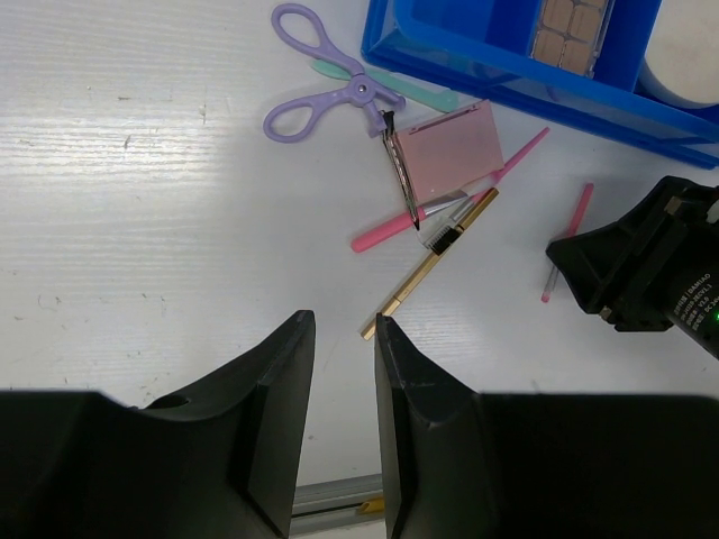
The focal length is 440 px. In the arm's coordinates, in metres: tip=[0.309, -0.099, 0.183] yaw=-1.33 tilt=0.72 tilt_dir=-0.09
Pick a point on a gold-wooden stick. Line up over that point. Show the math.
Gold-wooden stick: at (433, 257)
Where the gripper would land: (285, 248)
Error right in the image: about 0.111 m
Error up in the image: about -0.010 m
Image right, in the arm's axes = (cos(yaw), sin(yaw)) = (cos(-1.33), sin(-1.33)) = (0.238, -0.971)
Image up, in the arm's axes = (-sin(yaw), cos(yaw)) = (0.971, 0.238)
Move = error right * image right + error up * image up = 0.111 * (0.238, -0.971) + (-0.010) * (0.971, 0.238) = (0.017, -0.110) m
New position = tip + move = (0.309, -0.099) + (0.017, -0.110) = (0.326, -0.209) m
Distance to move = sqrt(0.017^2 + (-0.110)^2) = 0.111 m
Lined up before the move (within 0.02 m)? 0.111 >= 0.02, so no
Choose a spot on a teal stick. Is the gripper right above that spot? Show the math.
Teal stick: at (392, 81)
Where the gripper would land: (285, 248)
Error right in the image: about 0.074 m
Error up in the image: about 0.114 m
Image right, in the arm's axes = (cos(yaw), sin(yaw)) = (cos(-1.33), sin(-1.33)) = (0.238, -0.971)
Image up, in the arm's axes = (-sin(yaw), cos(yaw)) = (0.971, 0.238)
Move = error right * image right + error up * image up = 0.074 * (0.238, -0.971) + 0.114 * (0.971, 0.238) = (0.128, -0.045) m
New position = tip + move = (0.309, -0.099) + (0.128, -0.045) = (0.437, -0.144) m
Distance to move = sqrt(0.128^2 + (-0.045)^2) = 0.136 m
Lined up (within 0.02 m)? 0.136 >= 0.02, so no
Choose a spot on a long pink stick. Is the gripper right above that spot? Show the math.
Long pink stick: at (385, 231)
Where the gripper would land: (285, 248)
Error right in the image: about 0.072 m
Error up in the image: about 0.011 m
Image right, in the arm's axes = (cos(yaw), sin(yaw)) = (cos(-1.33), sin(-1.33)) = (0.238, -0.971)
Image up, in the arm's axes = (-sin(yaw), cos(yaw)) = (0.971, 0.238)
Move = error right * image right + error up * image up = 0.072 * (0.238, -0.971) + 0.011 * (0.971, 0.238) = (0.028, -0.067) m
New position = tip + move = (0.309, -0.099) + (0.028, -0.067) = (0.337, -0.166) m
Distance to move = sqrt(0.028^2 + (-0.067)^2) = 0.073 m
Lined up (within 0.02 m)? 0.073 >= 0.02, so no
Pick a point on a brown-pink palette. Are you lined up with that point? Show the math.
Brown-pink palette: at (571, 23)
Where the gripper would land: (285, 248)
Error right in the image: about 0.177 m
Error up in the image: about 0.146 m
Image right, in the arm's axes = (cos(yaw), sin(yaw)) = (cos(-1.33), sin(-1.33)) = (0.238, -0.971)
Image up, in the arm's axes = (-sin(yaw), cos(yaw)) = (0.971, 0.238)
Move = error right * image right + error up * image up = 0.177 * (0.238, -0.971) + 0.146 * (0.971, 0.238) = (0.184, -0.137) m
New position = tip + move = (0.309, -0.099) + (0.184, -0.137) = (0.493, -0.236) m
Distance to move = sqrt(0.184^2 + (-0.137)^2) = 0.229 m
Lined up (within 0.02 m)? 0.229 >= 0.02, so no
